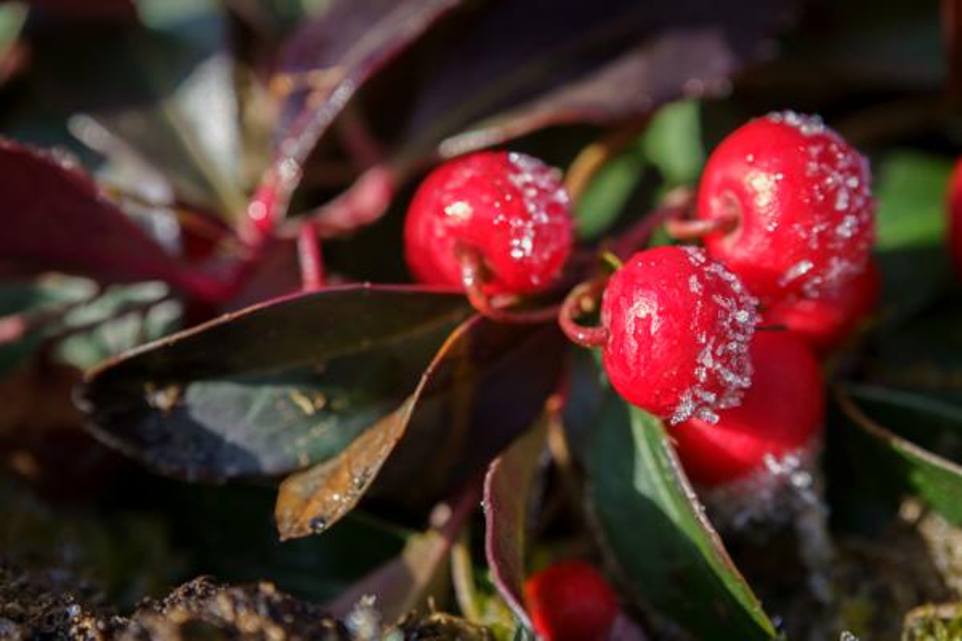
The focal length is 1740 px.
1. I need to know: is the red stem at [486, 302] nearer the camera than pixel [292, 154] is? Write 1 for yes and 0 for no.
1
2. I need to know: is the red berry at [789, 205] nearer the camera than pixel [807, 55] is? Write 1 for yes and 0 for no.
1
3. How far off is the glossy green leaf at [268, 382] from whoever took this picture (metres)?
Roughly 0.099 metres from the viewpoint.
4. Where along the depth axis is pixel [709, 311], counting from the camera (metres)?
About 0.088 metres.
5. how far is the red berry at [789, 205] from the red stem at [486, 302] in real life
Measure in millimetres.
Just about 17 millimetres.
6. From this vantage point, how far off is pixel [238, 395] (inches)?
Its depth is about 3.9 inches.
